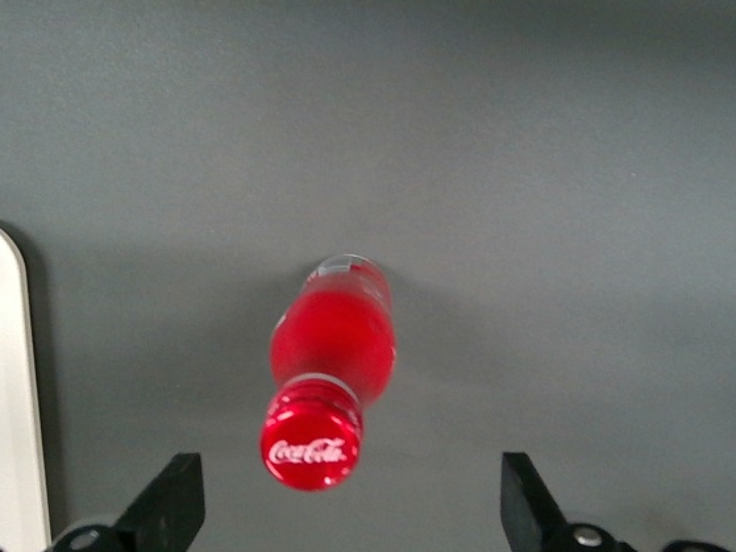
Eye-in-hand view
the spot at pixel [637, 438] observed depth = 32 cm.
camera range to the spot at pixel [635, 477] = 33 cm.
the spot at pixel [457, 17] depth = 28 cm.
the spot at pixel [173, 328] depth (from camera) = 31 cm.
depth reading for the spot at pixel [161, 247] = 30 cm.
